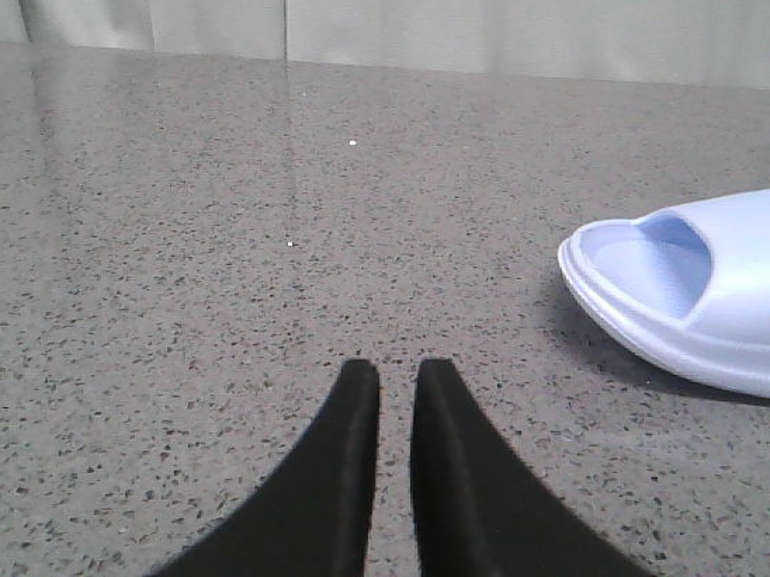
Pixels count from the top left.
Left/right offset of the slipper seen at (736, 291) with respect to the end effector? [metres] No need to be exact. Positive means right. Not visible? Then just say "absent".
+0.11

